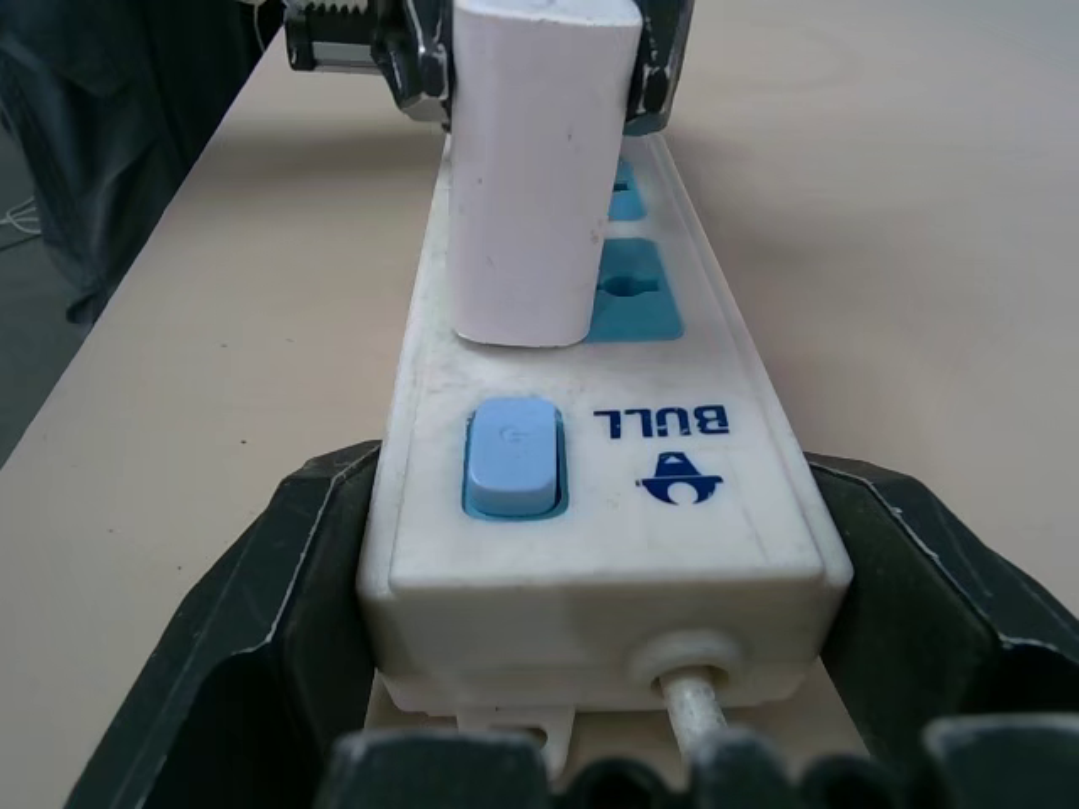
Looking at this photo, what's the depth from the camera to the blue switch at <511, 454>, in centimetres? Approximately 8.0 centimetres.
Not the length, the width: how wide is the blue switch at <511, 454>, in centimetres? Approximately 1.2 centimetres.
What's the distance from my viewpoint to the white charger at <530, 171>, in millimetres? Approximately 83 millimetres.
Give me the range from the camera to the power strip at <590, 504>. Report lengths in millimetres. Approximately 79 millimetres.
